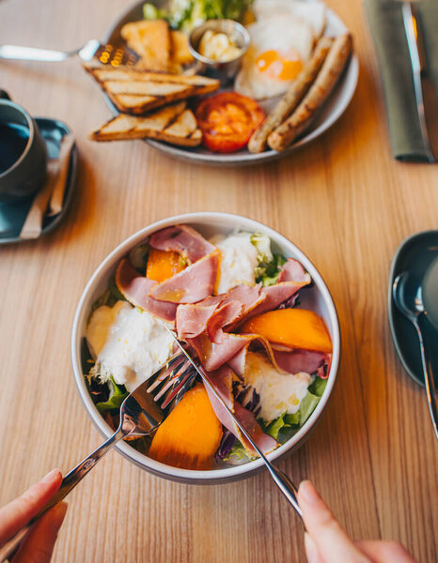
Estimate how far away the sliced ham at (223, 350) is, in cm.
47.5
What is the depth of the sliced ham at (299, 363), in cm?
49.4
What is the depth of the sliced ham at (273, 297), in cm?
50.5
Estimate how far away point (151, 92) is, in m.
0.62
